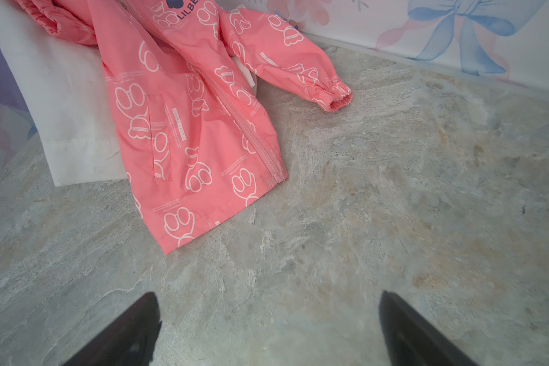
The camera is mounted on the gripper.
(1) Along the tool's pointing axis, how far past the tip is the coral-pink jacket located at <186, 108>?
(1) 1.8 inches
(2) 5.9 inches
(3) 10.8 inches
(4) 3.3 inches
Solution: (3)
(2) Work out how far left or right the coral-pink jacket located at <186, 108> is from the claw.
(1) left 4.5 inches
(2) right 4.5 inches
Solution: (1)
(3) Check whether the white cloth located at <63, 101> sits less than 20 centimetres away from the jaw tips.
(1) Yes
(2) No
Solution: (2)
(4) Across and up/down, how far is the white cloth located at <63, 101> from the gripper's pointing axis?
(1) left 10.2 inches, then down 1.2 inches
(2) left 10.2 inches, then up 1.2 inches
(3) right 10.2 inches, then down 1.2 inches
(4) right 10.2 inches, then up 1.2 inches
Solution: (2)
